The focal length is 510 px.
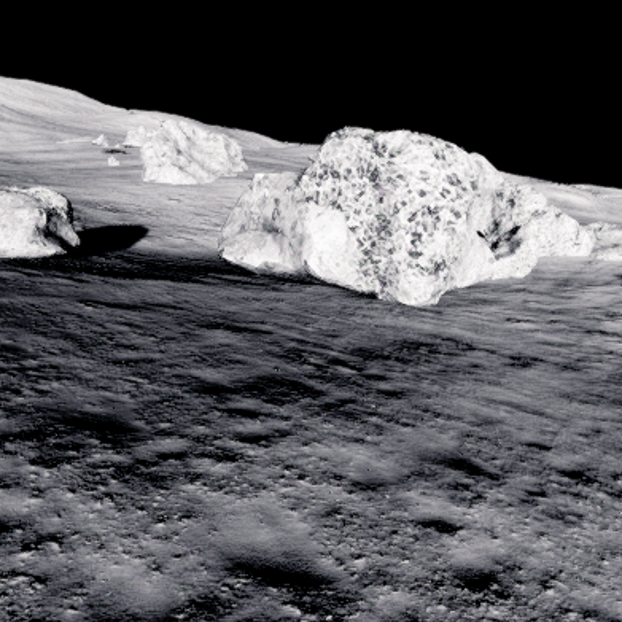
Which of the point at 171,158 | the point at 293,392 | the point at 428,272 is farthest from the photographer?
the point at 171,158

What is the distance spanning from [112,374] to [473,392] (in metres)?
8.21

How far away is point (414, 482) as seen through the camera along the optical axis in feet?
25.7

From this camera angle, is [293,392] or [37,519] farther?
[293,392]

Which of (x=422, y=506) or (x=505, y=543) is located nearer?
(x=505, y=543)

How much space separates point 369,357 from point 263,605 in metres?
9.37

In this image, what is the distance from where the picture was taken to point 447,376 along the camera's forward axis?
13313mm

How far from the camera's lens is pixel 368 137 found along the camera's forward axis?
21945 millimetres

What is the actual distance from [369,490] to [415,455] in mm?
1607

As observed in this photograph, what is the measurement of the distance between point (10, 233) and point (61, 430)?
15.5 meters

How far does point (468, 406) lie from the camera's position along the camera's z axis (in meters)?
11.4

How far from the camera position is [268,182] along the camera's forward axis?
26.4 meters

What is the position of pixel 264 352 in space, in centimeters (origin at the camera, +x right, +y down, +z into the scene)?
(-112, 106, 1326)

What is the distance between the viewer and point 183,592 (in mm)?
5181

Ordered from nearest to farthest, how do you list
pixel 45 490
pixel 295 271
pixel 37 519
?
pixel 37 519, pixel 45 490, pixel 295 271

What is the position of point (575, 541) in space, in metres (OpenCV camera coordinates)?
(3.78, 3.29, 6.85)

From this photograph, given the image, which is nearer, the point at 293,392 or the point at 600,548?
the point at 600,548

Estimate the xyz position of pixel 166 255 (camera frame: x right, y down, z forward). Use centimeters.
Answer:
(-872, -342, 3250)

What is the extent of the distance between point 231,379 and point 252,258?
581 inches

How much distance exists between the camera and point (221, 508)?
6587 mm

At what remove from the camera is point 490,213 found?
40.2 metres

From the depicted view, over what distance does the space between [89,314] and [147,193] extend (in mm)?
45473

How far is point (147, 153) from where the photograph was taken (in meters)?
64.4
